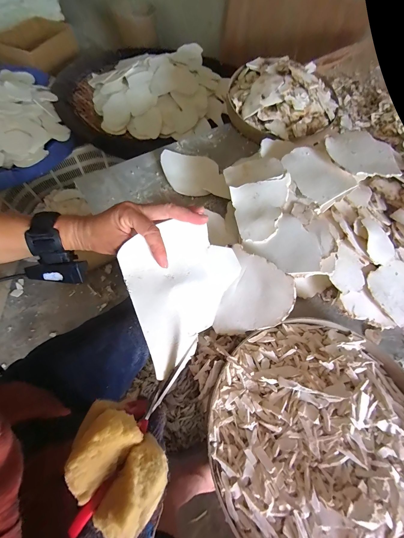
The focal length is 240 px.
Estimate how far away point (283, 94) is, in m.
0.578
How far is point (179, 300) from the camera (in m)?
0.281
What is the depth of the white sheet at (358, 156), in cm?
49.4
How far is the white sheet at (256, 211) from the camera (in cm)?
43.5
